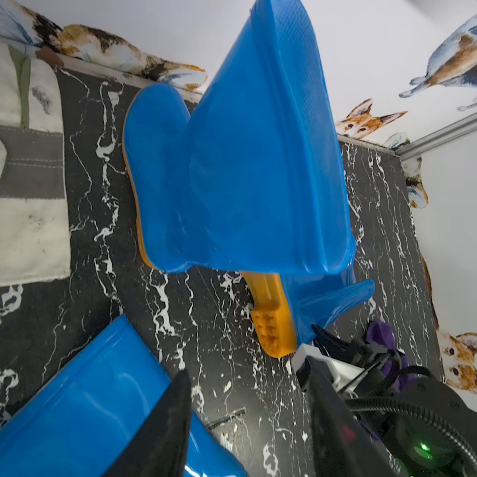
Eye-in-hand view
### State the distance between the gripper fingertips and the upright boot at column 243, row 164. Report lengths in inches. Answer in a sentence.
The gap from the gripper tips to the upright boot at column 243, row 164 is around 5.1 in.

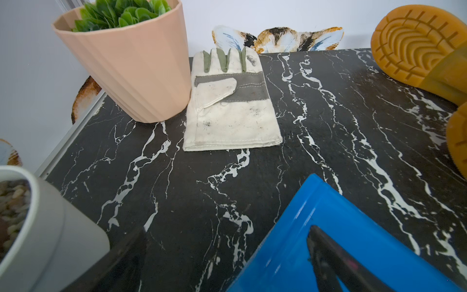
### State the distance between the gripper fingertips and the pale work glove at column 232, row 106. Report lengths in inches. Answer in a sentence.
The gap from the gripper tips to the pale work glove at column 232, row 106 is around 7.4 in.

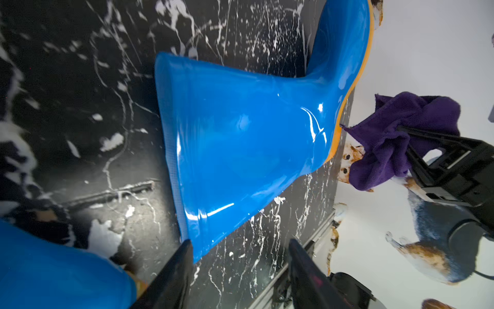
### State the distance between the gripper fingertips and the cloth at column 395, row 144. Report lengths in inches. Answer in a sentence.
The gap from the gripper tips to the cloth at column 395, row 144 is around 10.3 in.

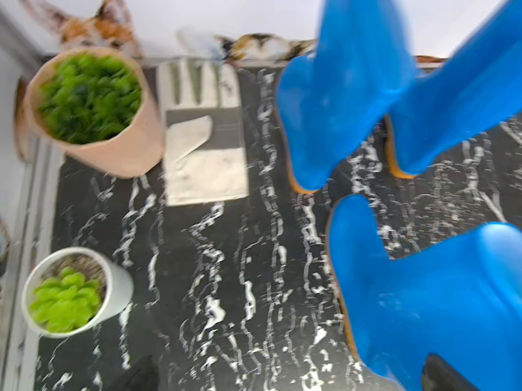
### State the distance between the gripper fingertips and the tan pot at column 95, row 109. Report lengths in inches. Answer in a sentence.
The gap from the gripper tips to the tan pot at column 95, row 109 is around 14.9 in.

